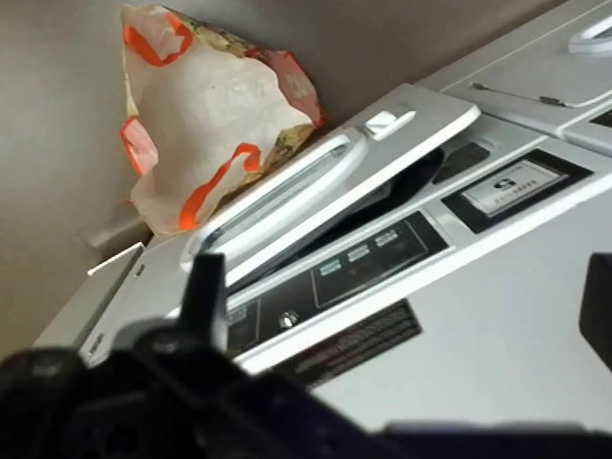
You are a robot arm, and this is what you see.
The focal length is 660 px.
Prompt: Report the depth value at the surface at <606, 417>. [meters]
Response: 0.35 meters

Prompt: Using depth, how far is the surface at <371, 11> from the surface at <79, 236>? [meters]
Response: 0.91 meters

Prompt: what depth is the surface at <79, 236> at
[meters]
Response: 1.66 meters

Prompt: Please tell me the depth of the surface at <371, 11> as seen from the camera. [meters]
Response: 1.55 meters

Prompt: camera to the surface at <5, 447> distance pls
[meters]
Response: 0.09 meters

Prompt: Does the surface at <108, 208> sit beyond the 3.4 meters mark from the camera? Answer yes or no.
Response: no

Prompt: closer to camera: the surface at <24, 239> or the surface at <276, 178>?
Response: the surface at <276, 178>

